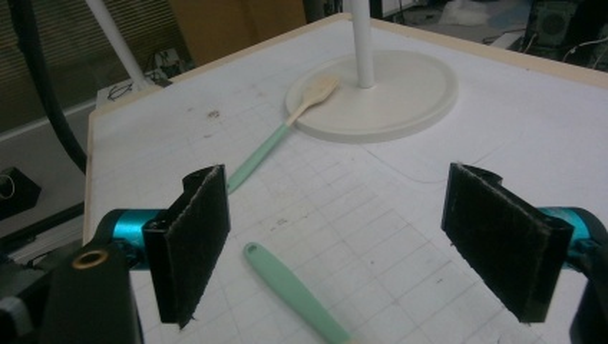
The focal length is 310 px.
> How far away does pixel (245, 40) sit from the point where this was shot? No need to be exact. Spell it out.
One hundred eighty-eight centimetres.
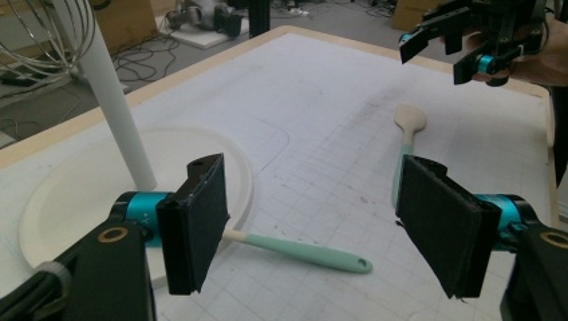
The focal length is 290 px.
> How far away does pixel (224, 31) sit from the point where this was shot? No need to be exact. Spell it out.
Two hundred thirty-five centimetres.
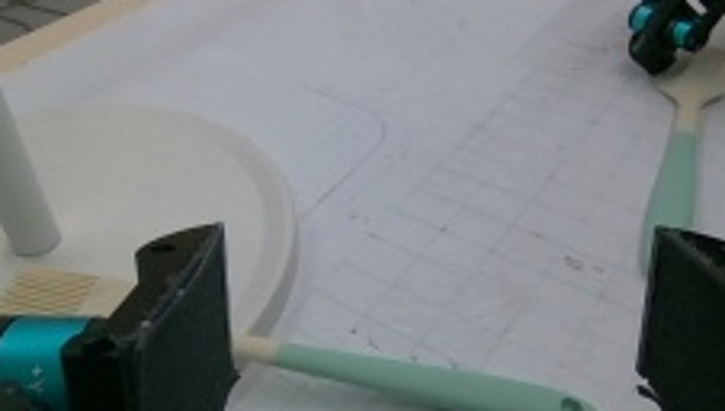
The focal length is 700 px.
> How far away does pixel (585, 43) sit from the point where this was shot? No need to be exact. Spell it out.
Forty-three centimetres.
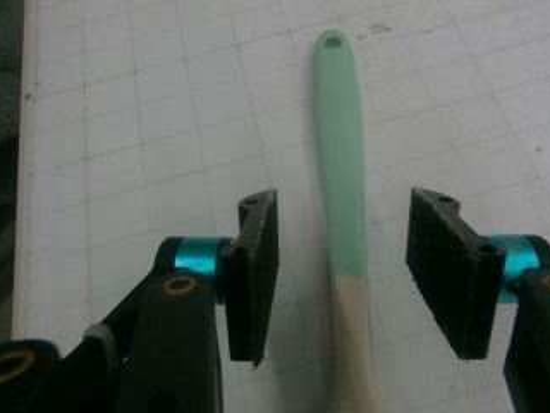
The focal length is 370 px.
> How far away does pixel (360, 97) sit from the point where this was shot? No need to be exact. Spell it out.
Fifteen centimetres.
